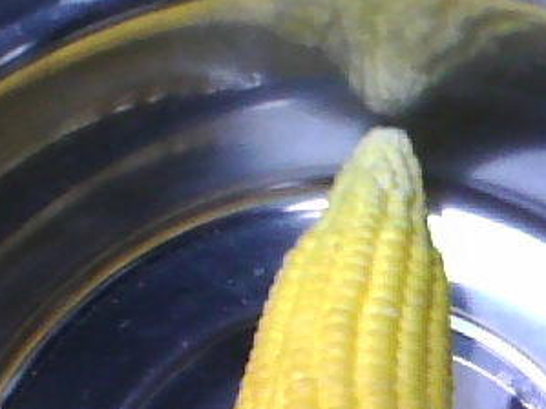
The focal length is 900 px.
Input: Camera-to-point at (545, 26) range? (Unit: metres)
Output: About 0.178 metres.
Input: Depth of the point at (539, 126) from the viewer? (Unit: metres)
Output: About 0.199 metres.
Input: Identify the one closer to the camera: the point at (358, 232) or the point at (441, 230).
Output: The point at (358, 232).
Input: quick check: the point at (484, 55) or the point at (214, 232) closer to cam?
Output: The point at (484, 55).
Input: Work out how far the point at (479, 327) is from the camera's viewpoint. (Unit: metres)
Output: About 0.228 metres.
